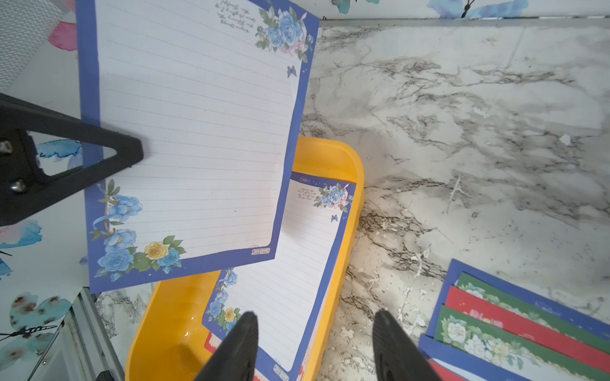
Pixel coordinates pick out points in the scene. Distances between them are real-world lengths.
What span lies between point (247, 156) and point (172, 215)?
2.73 inches

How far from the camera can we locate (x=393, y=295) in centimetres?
26.3

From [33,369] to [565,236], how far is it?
909 mm

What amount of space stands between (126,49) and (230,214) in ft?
0.395

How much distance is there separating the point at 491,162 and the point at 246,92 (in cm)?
27.7

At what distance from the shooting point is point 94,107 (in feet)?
0.453

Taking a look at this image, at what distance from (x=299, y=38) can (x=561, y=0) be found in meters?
0.351

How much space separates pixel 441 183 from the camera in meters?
0.283

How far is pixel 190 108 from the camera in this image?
0.530 ft

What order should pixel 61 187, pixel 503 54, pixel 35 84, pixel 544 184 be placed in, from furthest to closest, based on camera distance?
1. pixel 35 84
2. pixel 503 54
3. pixel 544 184
4. pixel 61 187

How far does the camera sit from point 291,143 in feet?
0.678

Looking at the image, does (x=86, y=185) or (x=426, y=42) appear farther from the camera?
(x=426, y=42)

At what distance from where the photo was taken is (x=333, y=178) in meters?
0.342

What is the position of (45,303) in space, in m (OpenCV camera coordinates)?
(-0.526, 0.214, 0.483)

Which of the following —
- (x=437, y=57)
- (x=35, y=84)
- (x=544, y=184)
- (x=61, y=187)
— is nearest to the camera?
(x=61, y=187)

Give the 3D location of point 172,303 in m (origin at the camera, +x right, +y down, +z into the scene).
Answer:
(-0.188, 0.149, 0.334)

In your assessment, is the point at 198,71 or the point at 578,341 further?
the point at 578,341

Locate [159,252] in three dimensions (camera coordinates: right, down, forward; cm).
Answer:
(-11.1, 4.4, 18.0)

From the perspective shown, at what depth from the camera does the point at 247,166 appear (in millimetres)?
194

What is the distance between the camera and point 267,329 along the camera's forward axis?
11.90 inches

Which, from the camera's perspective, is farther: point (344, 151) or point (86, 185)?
point (344, 151)

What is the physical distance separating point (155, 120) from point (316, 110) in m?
0.298

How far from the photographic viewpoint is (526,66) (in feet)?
0.942
